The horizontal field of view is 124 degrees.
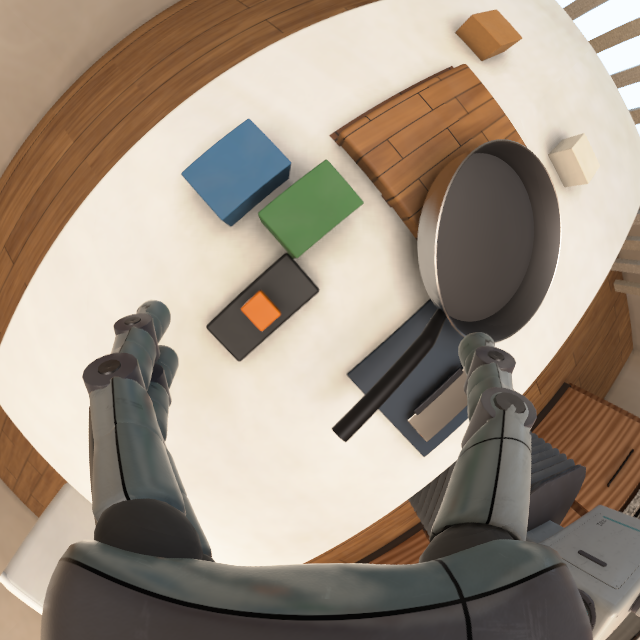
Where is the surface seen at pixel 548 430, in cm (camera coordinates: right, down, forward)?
(135.1, 65.3, 130.4)

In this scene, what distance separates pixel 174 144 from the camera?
291 mm

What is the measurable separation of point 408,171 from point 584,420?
1792mm

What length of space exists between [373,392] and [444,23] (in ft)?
1.963

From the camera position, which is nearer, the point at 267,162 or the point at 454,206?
the point at 267,162

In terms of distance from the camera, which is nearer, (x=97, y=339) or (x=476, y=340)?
(x=476, y=340)

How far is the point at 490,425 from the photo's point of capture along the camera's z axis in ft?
0.224

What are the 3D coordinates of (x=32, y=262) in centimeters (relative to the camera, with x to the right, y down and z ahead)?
(-131.2, -26.2, 88.3)

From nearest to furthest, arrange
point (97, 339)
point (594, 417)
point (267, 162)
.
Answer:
point (267, 162), point (97, 339), point (594, 417)

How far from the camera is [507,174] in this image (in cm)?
31.4

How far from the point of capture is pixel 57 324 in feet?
1.007

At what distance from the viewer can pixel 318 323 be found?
1.186 ft

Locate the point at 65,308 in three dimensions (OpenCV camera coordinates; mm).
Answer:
(-353, -16, 306)

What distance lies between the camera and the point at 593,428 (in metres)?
1.060

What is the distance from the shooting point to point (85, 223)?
0.951ft

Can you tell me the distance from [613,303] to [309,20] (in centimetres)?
259.6

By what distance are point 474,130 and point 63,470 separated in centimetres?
86.5

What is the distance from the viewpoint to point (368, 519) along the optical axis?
44.6cm

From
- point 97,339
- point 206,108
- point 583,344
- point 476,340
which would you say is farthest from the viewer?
point 583,344

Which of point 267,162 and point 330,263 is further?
point 330,263

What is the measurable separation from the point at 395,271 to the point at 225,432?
311mm

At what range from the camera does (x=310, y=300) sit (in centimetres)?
35.4

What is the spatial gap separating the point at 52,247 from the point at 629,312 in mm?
3167
